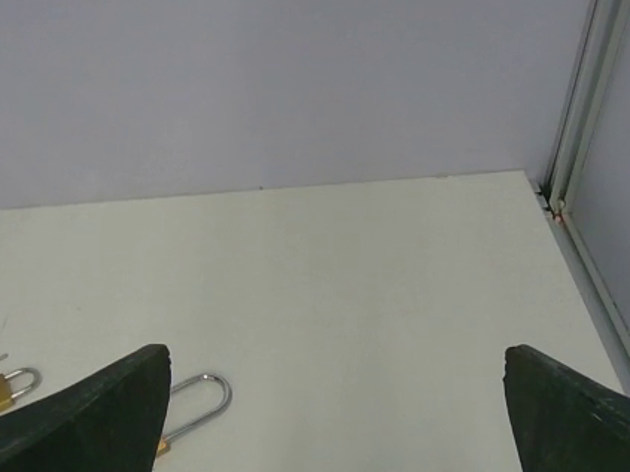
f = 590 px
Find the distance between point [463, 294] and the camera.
About 573 millimetres from the camera.
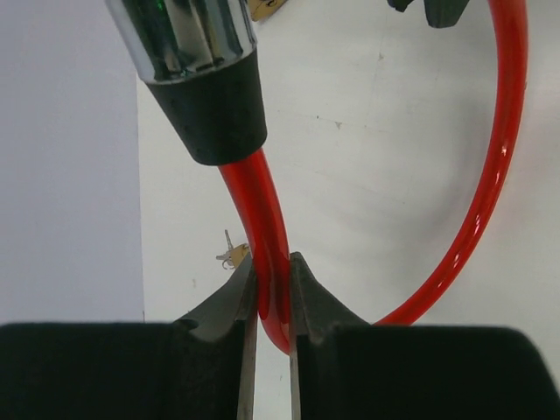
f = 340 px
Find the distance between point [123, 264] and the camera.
About 665 millimetres from the camera.
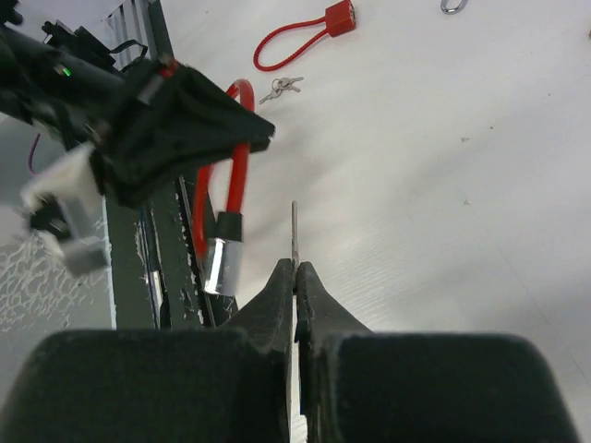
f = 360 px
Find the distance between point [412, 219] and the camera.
About 320 millimetres from the camera.
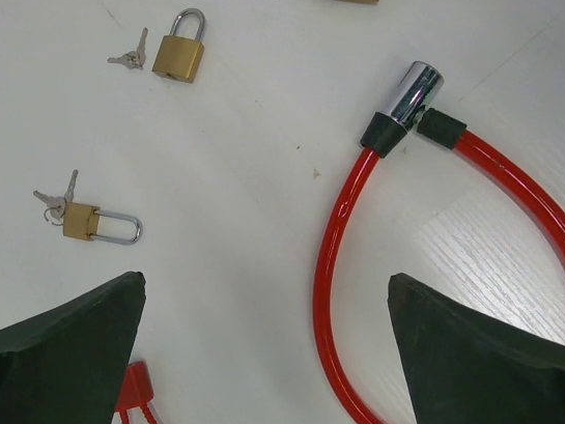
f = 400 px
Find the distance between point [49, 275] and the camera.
About 354 millimetres from the camera.
